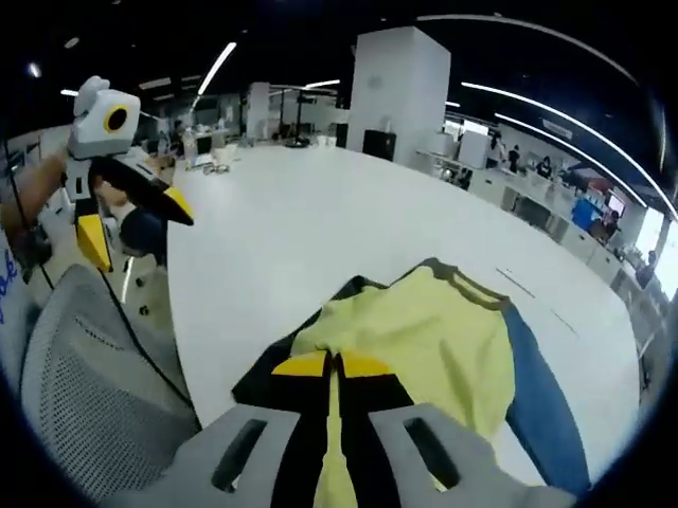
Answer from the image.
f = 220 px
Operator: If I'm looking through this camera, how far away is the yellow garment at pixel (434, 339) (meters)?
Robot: Roughly 0.254 m
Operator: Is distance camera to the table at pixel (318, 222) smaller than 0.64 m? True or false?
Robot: True
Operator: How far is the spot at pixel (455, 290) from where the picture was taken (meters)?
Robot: Roughly 0.335 m
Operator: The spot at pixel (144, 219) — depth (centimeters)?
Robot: Roughly 76.5 cm
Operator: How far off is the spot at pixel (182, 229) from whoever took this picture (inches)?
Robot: Roughly 17.1 in
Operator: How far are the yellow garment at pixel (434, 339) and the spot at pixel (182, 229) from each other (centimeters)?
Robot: Roughly 54.2 cm
